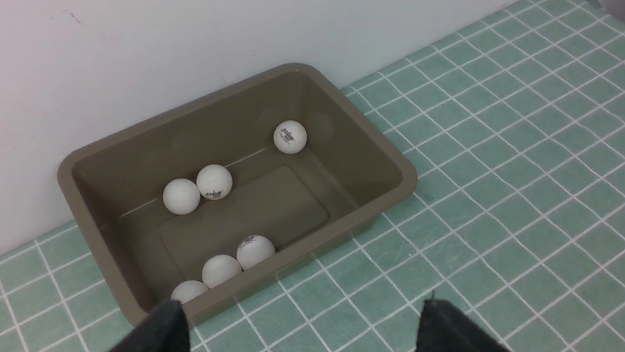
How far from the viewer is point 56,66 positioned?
20.14 inches

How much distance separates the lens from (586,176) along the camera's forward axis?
0.70 meters

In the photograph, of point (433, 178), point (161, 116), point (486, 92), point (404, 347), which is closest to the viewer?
point (404, 347)

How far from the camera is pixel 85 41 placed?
1.684ft

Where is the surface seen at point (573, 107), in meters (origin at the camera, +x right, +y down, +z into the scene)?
(0.337, -0.088, 0.772)

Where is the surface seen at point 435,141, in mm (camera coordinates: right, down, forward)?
(152, -42, 729)

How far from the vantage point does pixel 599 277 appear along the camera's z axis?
1.990ft

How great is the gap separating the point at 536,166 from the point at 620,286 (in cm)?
16.7

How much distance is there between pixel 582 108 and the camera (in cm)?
77.2

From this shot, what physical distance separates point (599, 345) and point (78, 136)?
21.45 inches

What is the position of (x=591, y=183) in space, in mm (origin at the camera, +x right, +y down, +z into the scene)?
(322, 9, 689)

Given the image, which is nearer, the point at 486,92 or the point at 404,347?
the point at 404,347

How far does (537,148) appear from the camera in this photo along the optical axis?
725 millimetres

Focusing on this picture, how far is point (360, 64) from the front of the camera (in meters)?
0.78

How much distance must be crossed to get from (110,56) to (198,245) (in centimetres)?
21.4

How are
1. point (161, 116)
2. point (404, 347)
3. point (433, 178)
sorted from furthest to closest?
point (433, 178)
point (161, 116)
point (404, 347)

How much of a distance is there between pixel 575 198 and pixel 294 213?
320mm

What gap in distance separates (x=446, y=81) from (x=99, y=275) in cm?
51.2

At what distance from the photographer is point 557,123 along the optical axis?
2.473ft

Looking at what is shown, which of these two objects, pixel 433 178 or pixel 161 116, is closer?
pixel 161 116

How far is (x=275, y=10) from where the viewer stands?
0.63 meters

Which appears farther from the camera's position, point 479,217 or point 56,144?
point 479,217

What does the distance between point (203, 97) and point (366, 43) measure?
242 millimetres
